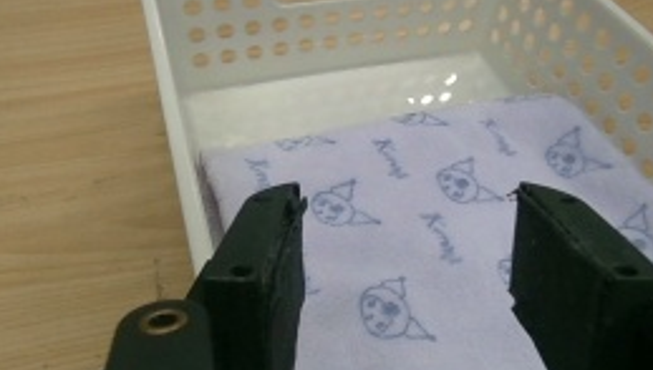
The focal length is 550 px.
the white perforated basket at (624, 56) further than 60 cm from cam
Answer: No.
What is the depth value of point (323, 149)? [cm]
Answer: 25.3 cm.
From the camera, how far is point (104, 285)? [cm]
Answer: 23.4 cm.
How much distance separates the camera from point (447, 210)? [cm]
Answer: 23.4 cm.
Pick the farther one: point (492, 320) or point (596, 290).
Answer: Point (492, 320).
